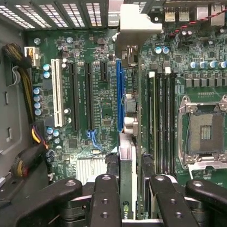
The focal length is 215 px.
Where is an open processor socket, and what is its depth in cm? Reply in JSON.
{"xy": [207, 132], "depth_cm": 29.4}
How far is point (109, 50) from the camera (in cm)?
28.0
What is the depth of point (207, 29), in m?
0.281
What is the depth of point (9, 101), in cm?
23.3
